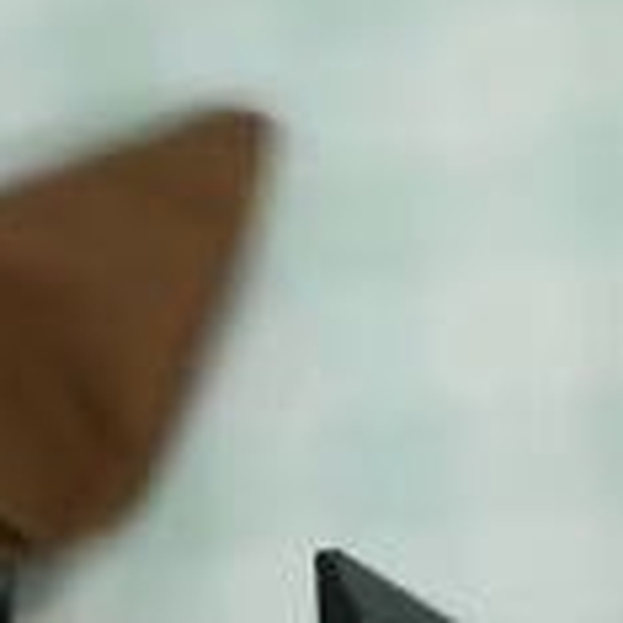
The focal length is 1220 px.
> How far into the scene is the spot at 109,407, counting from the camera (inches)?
15.2 inches
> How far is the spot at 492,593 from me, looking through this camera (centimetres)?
38.1 centimetres
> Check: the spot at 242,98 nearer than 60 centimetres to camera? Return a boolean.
true
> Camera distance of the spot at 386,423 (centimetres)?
38.7 centimetres
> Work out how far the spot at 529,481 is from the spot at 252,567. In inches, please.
3.7 inches
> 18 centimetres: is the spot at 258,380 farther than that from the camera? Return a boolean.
true
